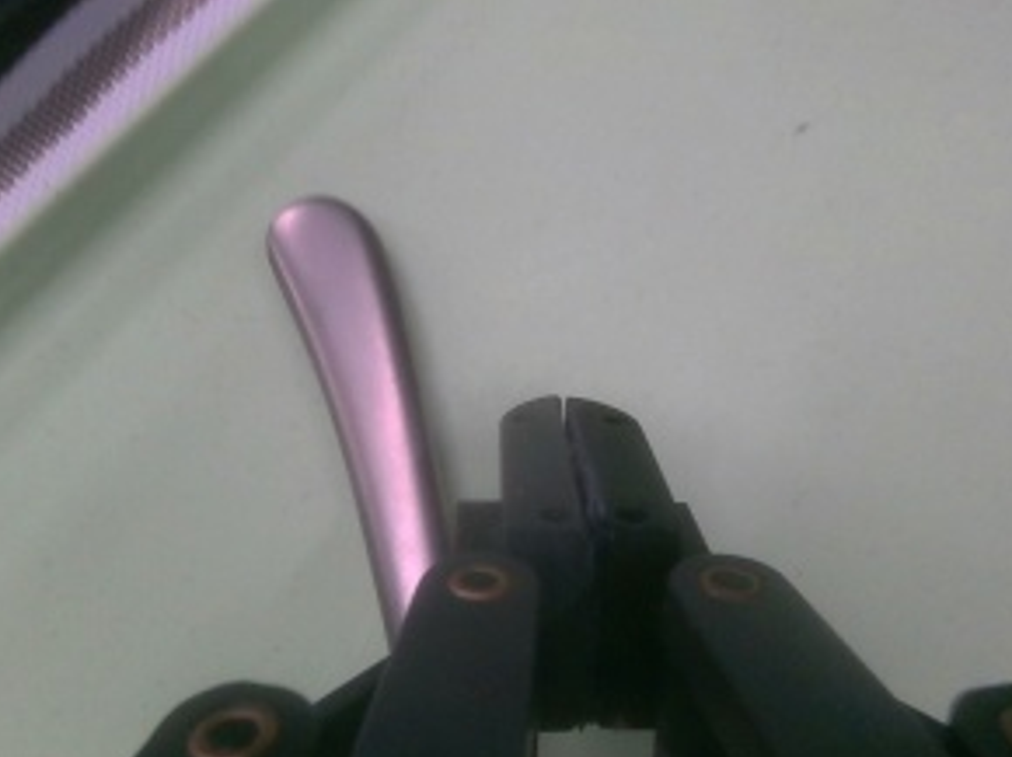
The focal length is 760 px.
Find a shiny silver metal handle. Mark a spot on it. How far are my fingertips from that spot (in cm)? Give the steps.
Where the fingertips would meet: pixel (553, 465), depth: about 11.4 cm
Shiny silver metal handle: pixel (326, 256), depth: about 13.1 cm
Ahead = object depth - fingertip depth = 13.1 - 11.4 = 1.7 cm
Right of the fingertips: about -3.8 cm
Down from the fingertips: about -3.5 cm
Total distance = sqrt(ahead^2 + right^2 + down^2) = sqrt(1.7^2 + (-3.8)^2 + (-3.5)^2) = 5.4 cm
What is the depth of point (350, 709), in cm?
6.3
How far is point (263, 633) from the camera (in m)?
0.113
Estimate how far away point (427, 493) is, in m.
0.102
